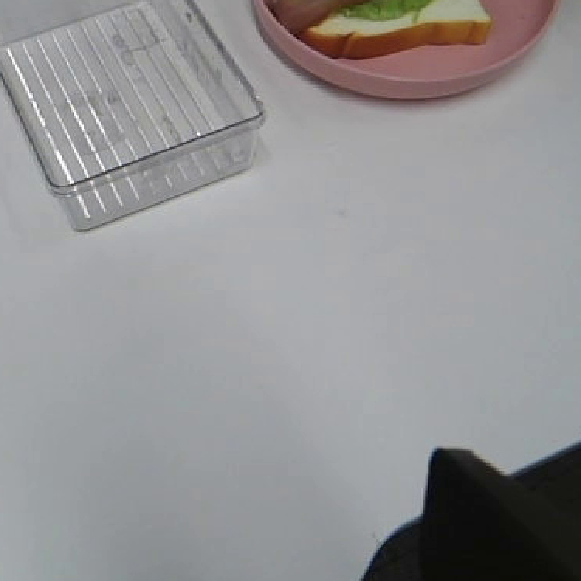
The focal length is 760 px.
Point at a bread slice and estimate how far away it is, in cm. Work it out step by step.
Location: (454, 20)
Edges: (324, 54), (481, 4)
Apparent span = √((481 - 324)² + (54 - 4)²) = 165 px
Real span ≈ 10.8 cm
Distance from the camera = focal length · real span / apparent span = 760 · 10.8 / 165 = 49.7 cm
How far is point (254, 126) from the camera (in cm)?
44.3
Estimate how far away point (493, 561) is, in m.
0.097
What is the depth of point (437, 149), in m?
0.486
